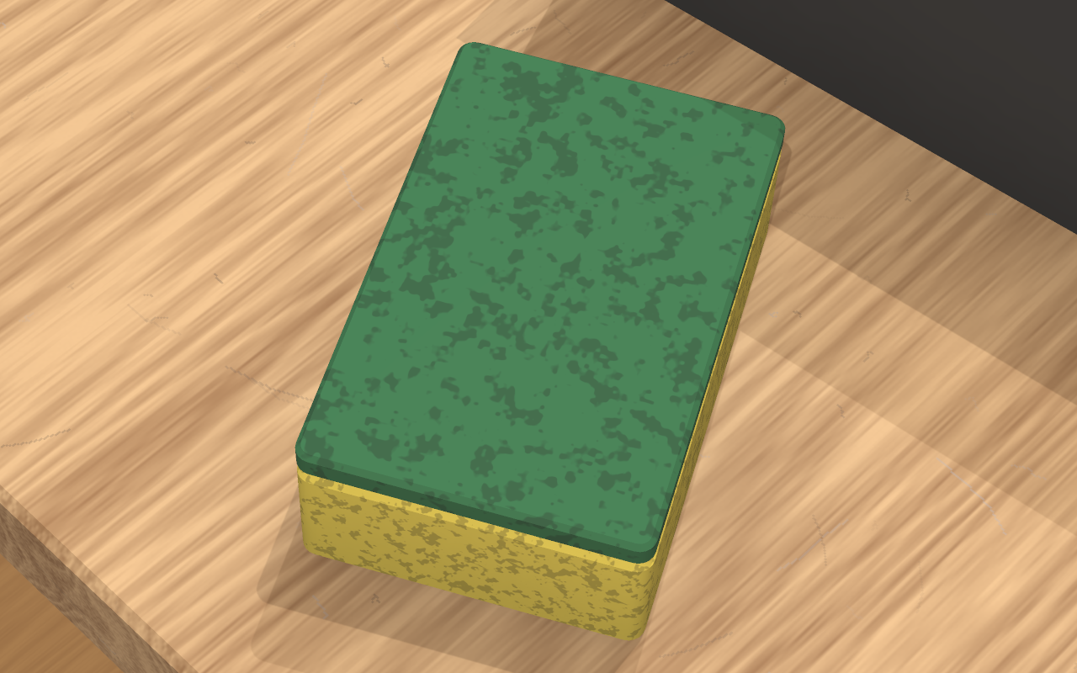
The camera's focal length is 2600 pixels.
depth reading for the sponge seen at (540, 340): 464 mm.
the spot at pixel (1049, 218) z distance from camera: 527 mm.
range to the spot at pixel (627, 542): 441 mm.
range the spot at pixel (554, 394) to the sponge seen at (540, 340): 12 mm.
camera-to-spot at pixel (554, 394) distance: 457 mm.
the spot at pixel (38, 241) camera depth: 516 mm.
